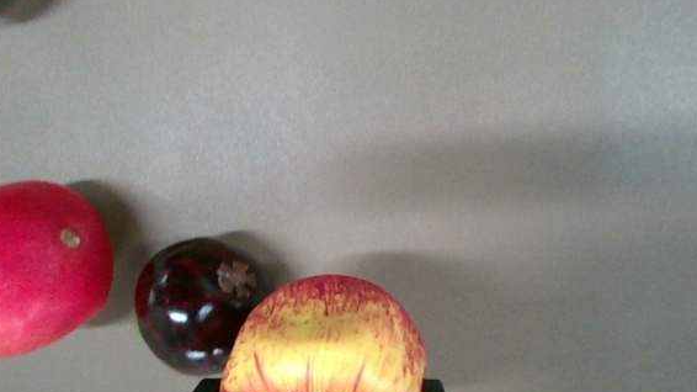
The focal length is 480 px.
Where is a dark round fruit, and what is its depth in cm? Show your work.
Position in the image: (196, 306)
Edge pixels: (160, 359), (225, 245)
Apparent span = √((225 - 160)² + (359 - 245)²) = 131 px
Actual span ≈ 5.3 cm
Distance = focal length × actual span / apparent span = 480 × 5.3 / 131 = 19.4 cm
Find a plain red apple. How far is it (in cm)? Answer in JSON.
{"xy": [20, 268], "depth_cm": 18.2}
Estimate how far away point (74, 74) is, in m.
0.229
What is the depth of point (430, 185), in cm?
22.5
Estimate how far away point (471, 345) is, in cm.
23.7
